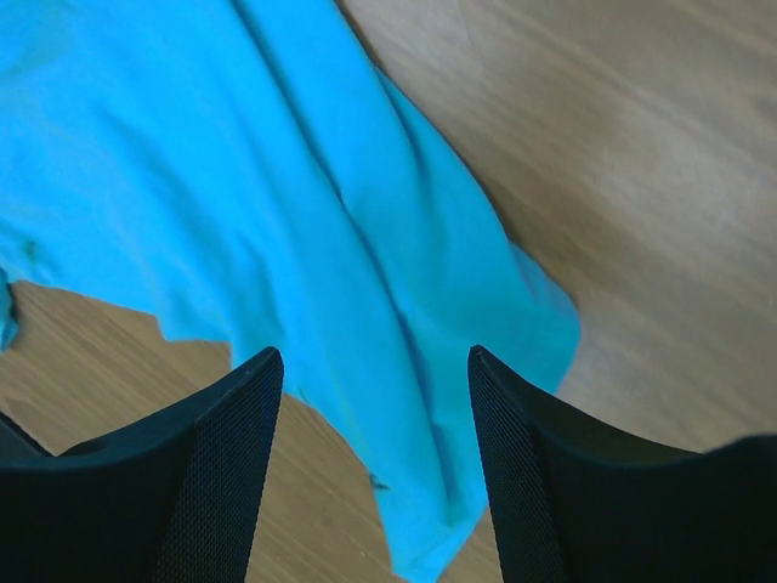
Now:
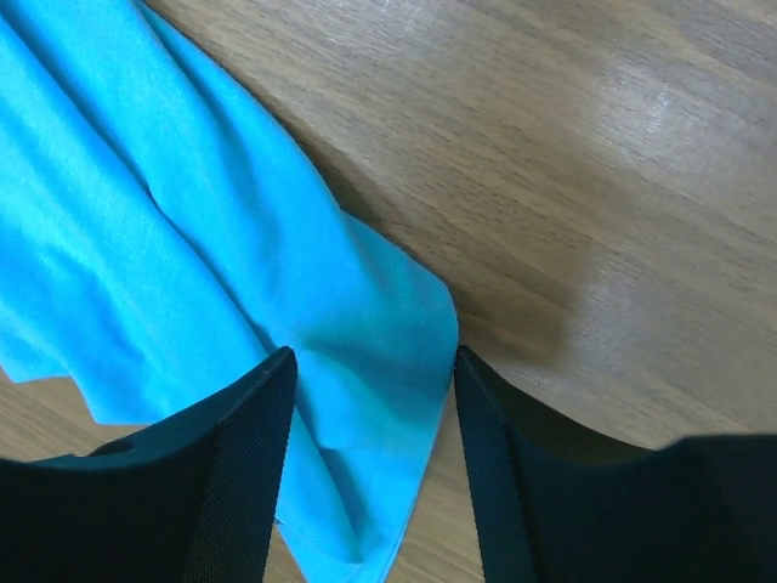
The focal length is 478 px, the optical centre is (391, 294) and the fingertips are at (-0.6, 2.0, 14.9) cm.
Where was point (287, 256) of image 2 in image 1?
[450, 259]
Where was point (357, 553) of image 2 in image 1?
[449, 518]
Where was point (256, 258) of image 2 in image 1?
[422, 258]
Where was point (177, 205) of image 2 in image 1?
[361, 209]
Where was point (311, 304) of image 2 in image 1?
[458, 299]
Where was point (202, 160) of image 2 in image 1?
[394, 177]
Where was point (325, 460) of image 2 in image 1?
[433, 435]
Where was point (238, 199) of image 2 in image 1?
[417, 210]
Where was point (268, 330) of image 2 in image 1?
[409, 317]
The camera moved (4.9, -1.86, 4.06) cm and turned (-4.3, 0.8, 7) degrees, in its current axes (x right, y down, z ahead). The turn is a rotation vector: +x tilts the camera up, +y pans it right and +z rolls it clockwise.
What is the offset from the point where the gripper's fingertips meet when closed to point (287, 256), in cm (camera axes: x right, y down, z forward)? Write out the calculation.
Same point in image 1: (450, 259)
Lens distortion: small
With the camera's turn undone = (450, 259) rotated by (4.3, -0.8, -7) degrees = (437, 216)
Disparity in x = 437 - 287 = 150 px
Pixels from centre = 437 - 391 = 46 px
Depth = (focal length * move right - pixels from centre * move ahead) / disparity = (478 * 4.9 - 46 * 4.06) / 150 = (2342.2 - 186.76) / 150 = 2155.44 / 150 = 14.4 cm
Right of the camera = (x - centre x) * depth / focal length = (287 - 391) * 14.4 / 478 = -3.1 cm
Down from the camera = (y - centre y) * depth / focal length = (256 - 294) * 14.4 / 478 = -1.1 cm
From the fingertips = (right, down, depth) - fingertips = (-3.1, -1.1, 14.4) - (-0.6, 2.0, 14.9) = (-2.5, -3.1, -0.5) cm
Between the fingers? no
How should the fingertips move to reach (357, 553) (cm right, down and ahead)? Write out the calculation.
Same point in image 1: (449, 518)
Lens distortion: small
With the camera's turn undone = (449, 518) rotated by (4.3, -0.8, -7) degrees = (464, 467)
Disparity in x = 464 - 357 = 107 px
Pixels from centre = 464 - 391 = 73 px
Depth = (focal length * move right - pixels from centre * move ahead) / disparity = (478 * 4.9 - 73 * 4.06) / 107 = (2342.2 - 296.38) / 107 = 2045.82 / 107 = 19.1 cm
Right of the camera ~ -1.4 cm
Down from the camera ~ 10.5 cm
From the fingertips = (right, down, depth) - fingertips = (-1.4, 10.5, 19.1) - (-0.6, 2.0, 14.9) = (-0.8, 8.5, 4.2) cm
Between the fingers? no
